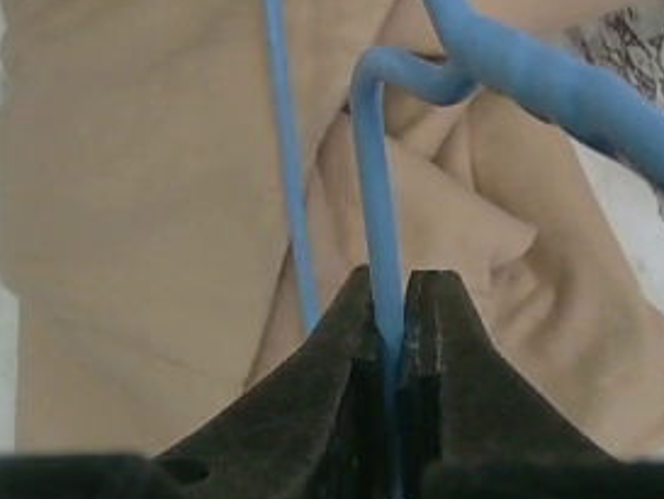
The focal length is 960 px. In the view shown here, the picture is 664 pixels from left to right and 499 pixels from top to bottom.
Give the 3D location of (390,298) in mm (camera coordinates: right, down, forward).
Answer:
(8, 6, 129)

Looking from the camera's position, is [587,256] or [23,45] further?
[587,256]

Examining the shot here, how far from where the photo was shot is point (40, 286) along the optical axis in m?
0.255

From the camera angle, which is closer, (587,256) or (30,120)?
(30,120)

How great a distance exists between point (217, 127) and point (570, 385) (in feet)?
0.400

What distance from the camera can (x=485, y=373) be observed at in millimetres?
100

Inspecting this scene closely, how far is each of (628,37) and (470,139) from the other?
0.066m

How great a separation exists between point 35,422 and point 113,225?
0.224 ft

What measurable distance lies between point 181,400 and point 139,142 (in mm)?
66

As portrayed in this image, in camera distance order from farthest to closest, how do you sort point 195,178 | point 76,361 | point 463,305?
point 76,361 > point 195,178 > point 463,305

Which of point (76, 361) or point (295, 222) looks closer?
point (295, 222)

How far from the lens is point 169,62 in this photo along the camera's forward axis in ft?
0.793

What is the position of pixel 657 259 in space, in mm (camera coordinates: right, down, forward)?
(102, 3, 293)

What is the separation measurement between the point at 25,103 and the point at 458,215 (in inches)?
4.55

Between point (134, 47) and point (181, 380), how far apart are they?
0.084m

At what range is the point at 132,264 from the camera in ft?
0.811

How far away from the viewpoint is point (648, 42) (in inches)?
11.60

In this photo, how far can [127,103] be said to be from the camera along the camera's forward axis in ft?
0.802

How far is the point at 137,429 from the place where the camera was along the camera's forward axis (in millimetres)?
268

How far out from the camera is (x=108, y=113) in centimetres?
24.6

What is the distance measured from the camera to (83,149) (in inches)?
9.75

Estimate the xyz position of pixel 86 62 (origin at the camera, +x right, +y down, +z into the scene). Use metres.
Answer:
(-0.061, -0.047, 0.246)

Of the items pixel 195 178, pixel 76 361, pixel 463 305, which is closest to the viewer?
pixel 463 305
